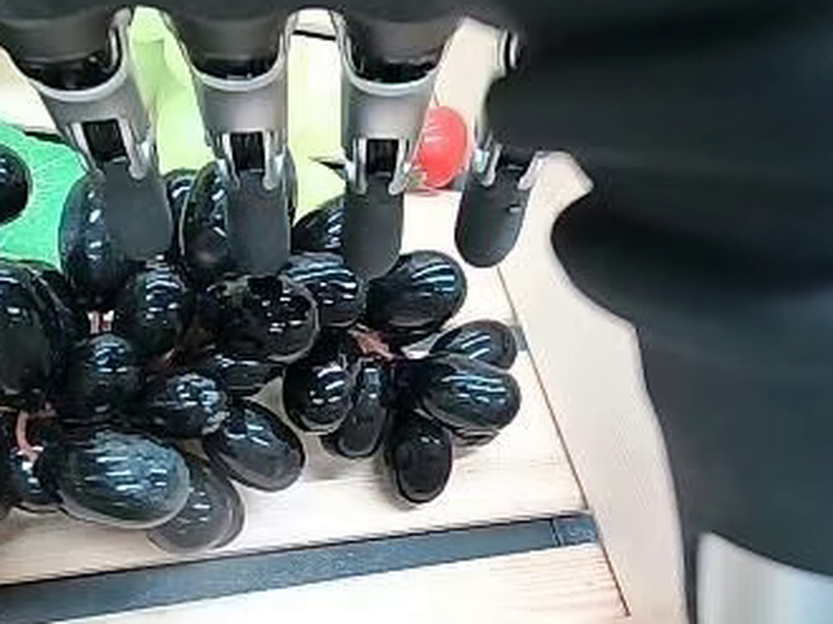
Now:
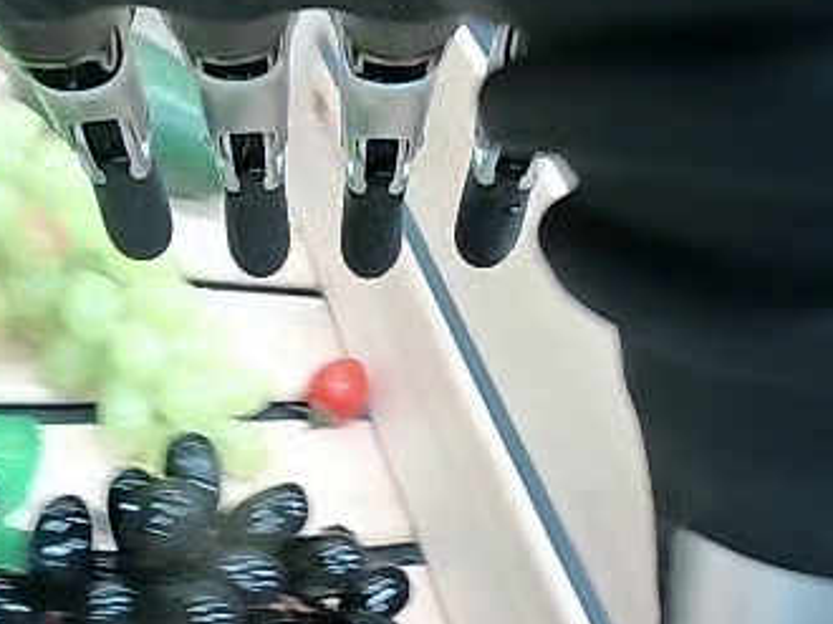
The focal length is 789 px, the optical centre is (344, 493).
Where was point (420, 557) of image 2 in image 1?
[520, 330]
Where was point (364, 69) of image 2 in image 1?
on the gripper
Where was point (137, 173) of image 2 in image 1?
on the gripper
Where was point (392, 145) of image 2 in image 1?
on the gripper
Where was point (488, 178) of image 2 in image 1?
on the gripper
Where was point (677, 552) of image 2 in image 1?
on the gripper
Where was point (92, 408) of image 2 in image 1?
hidden
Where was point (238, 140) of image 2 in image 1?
on the gripper
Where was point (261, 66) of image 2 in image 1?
on the gripper
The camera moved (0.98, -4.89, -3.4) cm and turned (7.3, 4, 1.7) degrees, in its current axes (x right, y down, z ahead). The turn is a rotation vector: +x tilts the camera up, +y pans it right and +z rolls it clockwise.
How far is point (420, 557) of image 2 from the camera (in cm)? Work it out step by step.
Same point in image 1: (520, 330)
Lens distortion: small
Without the rotation = (520, 330) rotated by (-7.3, -4, -1.7) degrees = (457, 430)
Shift in y = 430 - 557 = -127 px
Pixels from centre = 430 - 493 = -63 px
Depth = (focal length · move down - pixels from centre · move ahead) / shift = (789 · (-4.89) - (-63) · (-3.4)) / (-127) = (-3858.21 - 214.2) / (-127) = -4072.41 / (-127) = 32.1 cm
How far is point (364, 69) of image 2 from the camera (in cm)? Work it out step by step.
Same point in image 1: it moves with the camera, so can't triangulate
Depth ≈ 13.2 cm
